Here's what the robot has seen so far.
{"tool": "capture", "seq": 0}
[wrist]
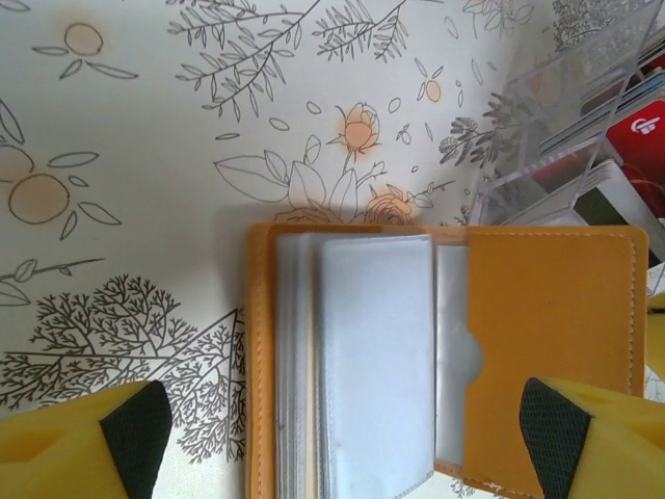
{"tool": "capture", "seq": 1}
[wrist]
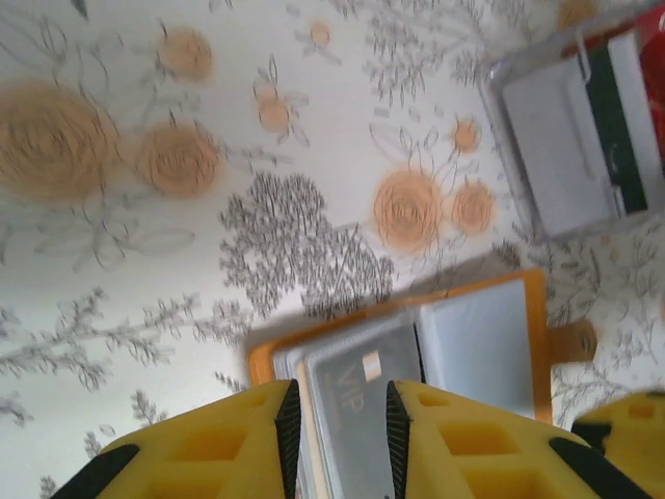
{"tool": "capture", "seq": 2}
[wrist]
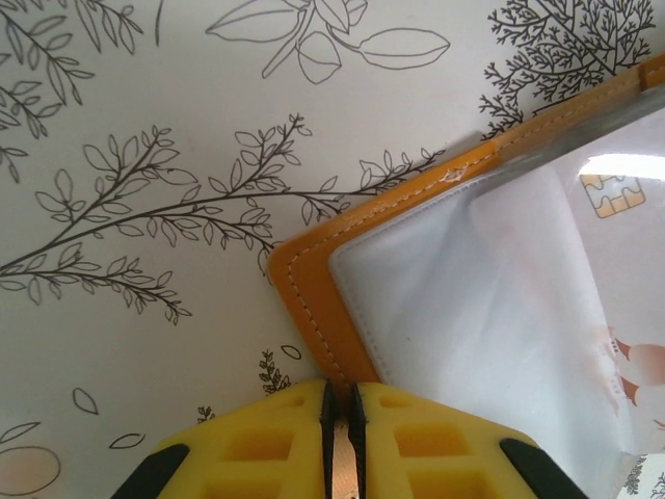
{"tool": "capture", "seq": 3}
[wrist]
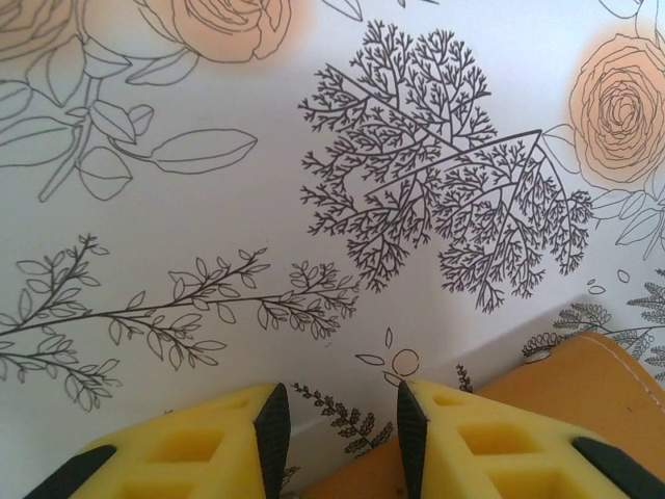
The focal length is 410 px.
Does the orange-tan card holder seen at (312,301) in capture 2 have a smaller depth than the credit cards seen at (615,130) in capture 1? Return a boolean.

true

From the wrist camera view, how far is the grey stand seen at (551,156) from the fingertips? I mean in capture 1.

0.183 m

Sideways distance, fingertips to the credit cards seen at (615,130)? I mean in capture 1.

right 0.136 m

